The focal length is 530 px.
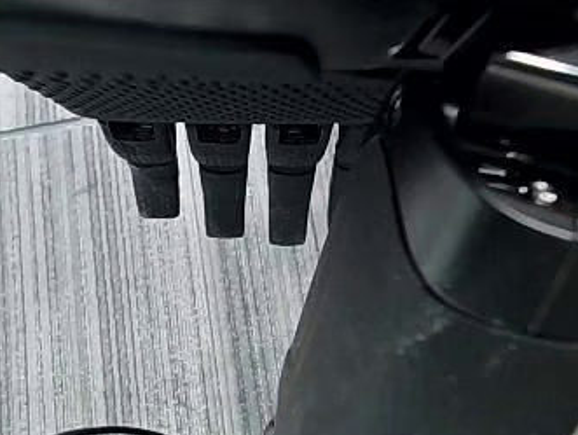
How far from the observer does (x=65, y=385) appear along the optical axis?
446mm

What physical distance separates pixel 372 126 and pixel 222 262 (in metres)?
0.394

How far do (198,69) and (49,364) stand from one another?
0.456 metres

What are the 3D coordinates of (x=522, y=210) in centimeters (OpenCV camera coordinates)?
(2.1, -0.1, 4.9)

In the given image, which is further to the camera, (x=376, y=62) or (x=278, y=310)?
(x=278, y=310)

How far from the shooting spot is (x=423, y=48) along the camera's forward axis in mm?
58

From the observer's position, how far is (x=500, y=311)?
5.2cm

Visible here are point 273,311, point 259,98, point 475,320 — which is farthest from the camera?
point 273,311

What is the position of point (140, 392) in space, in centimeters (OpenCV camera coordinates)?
(-12.5, 14.6, 43.8)

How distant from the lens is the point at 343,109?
3.06 inches

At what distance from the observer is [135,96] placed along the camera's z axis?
0.080 metres

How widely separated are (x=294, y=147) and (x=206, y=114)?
4.5 centimetres

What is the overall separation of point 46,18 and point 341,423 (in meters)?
0.060

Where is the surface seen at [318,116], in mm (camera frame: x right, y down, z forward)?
(5, -16, 82)

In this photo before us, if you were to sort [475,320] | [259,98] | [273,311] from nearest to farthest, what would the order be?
[475,320]
[259,98]
[273,311]

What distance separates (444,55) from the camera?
5.8 centimetres

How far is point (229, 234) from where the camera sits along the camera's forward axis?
19.5 centimetres

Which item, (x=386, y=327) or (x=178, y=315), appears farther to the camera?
(x=178, y=315)

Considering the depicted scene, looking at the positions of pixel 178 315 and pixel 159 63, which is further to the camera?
pixel 178 315

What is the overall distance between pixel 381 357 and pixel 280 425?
1.30 inches

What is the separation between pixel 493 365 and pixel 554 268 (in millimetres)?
13

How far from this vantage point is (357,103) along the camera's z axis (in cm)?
7.4

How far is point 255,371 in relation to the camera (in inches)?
17.02
